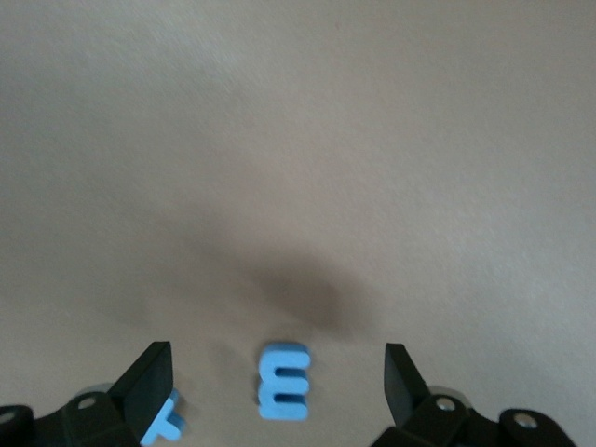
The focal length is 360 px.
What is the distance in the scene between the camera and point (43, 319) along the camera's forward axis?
0.176 metres

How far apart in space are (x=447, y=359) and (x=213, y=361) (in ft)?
0.377

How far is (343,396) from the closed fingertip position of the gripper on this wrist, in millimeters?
42

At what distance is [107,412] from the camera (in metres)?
0.100

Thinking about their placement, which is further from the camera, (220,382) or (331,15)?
(220,382)

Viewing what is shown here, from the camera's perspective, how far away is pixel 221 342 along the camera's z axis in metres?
0.176

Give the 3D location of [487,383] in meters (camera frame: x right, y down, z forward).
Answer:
(0.093, 0.077, 0.177)

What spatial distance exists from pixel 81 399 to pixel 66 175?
105mm

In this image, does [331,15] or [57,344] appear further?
[57,344]

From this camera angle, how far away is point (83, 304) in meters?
0.174

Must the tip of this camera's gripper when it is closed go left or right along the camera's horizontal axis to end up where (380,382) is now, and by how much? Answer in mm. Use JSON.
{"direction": "right", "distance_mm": 50}

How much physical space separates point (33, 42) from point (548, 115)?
228 mm

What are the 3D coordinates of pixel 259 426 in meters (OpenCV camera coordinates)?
(-0.021, 0.102, 0.183)

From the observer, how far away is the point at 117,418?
93 millimetres

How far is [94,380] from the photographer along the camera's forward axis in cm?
18.0

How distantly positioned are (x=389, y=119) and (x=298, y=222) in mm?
61

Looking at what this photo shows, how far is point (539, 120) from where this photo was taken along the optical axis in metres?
0.158

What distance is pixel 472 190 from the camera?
0.163 meters

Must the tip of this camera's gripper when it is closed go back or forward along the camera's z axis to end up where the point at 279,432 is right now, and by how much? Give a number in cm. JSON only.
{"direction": "forward", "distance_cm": 1.9}

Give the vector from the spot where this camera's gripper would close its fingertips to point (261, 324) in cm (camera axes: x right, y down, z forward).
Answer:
(-0.9, -1.5, 1.0)

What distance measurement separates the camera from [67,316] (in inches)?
6.89

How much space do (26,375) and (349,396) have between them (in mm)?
163

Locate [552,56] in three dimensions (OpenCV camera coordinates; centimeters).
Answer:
(10.8, -7.3, 15.3)

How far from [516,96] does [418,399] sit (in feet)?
0.434

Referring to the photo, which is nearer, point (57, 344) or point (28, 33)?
point (28, 33)
